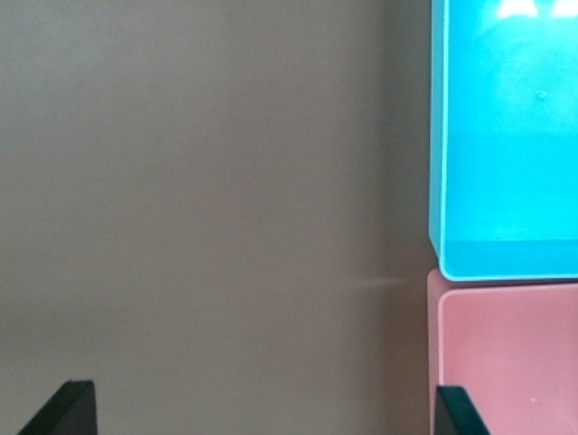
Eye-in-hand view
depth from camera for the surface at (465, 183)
58.9 cm
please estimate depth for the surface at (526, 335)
61.6 cm
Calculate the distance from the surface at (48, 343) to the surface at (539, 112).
57.3 cm
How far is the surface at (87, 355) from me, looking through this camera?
64.2 cm
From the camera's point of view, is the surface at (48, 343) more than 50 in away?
No
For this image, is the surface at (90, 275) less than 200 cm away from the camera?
Yes
